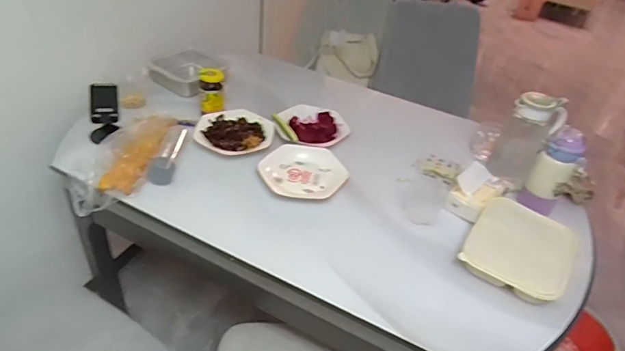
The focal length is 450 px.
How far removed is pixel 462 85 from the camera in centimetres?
168.0

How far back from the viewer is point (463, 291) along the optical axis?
0.86 metres

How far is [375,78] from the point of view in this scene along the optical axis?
183.3 cm

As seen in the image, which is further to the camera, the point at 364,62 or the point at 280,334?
the point at 364,62

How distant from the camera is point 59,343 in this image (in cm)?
101.6

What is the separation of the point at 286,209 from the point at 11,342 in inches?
27.61

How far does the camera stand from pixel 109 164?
3.072 feet

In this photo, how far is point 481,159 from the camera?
115.7 centimetres

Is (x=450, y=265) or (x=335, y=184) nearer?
(x=450, y=265)

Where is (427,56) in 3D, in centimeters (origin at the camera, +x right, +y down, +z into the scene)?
(43.9, -45.5, 170.0)

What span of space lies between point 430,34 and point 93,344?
1458mm

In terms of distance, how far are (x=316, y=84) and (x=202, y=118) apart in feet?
1.42

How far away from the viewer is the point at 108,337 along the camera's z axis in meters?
1.04

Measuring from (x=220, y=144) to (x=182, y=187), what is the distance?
0.540 feet

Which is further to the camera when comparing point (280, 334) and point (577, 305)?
point (280, 334)

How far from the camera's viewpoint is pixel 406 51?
1726 millimetres

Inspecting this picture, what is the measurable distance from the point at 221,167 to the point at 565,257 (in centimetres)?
75.4

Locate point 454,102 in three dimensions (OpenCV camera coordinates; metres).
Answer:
(0.552, -0.283, 1.734)

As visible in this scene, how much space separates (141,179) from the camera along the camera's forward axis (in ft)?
3.19

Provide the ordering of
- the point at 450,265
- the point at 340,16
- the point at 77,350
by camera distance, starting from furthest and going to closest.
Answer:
the point at 340,16 → the point at 77,350 → the point at 450,265

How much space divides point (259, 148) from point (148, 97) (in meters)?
0.46

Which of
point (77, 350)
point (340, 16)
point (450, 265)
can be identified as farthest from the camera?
point (340, 16)

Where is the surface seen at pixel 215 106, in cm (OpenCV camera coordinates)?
(-25.9, -18.4, 119.4)
